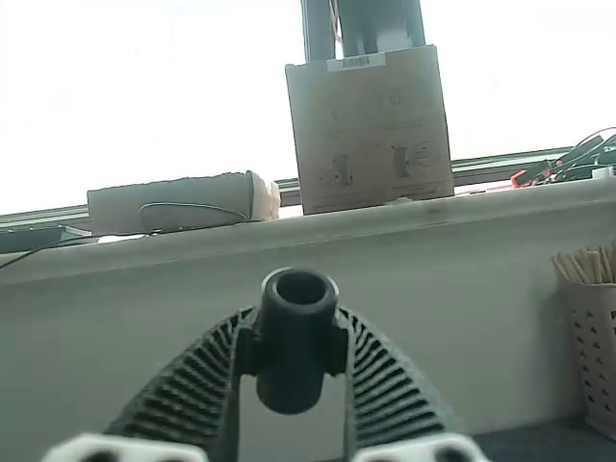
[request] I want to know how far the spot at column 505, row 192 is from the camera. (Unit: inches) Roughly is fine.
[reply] Its depth is about 18 in.
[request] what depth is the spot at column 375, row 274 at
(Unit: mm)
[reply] That's 481 mm.
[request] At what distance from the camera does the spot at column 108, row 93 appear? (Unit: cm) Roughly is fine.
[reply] I'd say 76 cm.
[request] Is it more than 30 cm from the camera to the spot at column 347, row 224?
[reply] Yes.
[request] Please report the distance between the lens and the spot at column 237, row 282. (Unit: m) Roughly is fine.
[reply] Estimated at 0.47 m.
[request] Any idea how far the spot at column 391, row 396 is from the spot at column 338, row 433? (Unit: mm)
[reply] Roughly 429 mm.
